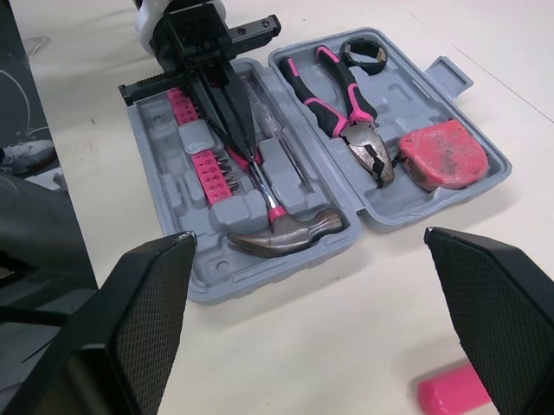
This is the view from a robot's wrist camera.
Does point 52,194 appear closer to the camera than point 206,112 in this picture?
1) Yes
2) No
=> 2) No
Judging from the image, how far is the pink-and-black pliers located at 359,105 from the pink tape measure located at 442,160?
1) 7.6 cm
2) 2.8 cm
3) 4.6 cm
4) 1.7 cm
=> 1) 7.6 cm
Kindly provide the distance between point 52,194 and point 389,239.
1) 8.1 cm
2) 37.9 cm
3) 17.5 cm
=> 2) 37.9 cm
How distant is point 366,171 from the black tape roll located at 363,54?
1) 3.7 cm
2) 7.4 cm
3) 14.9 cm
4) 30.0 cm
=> 3) 14.9 cm
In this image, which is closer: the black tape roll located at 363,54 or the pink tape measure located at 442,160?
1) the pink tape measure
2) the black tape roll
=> 1) the pink tape measure
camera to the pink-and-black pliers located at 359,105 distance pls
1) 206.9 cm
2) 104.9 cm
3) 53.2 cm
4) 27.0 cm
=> 4) 27.0 cm
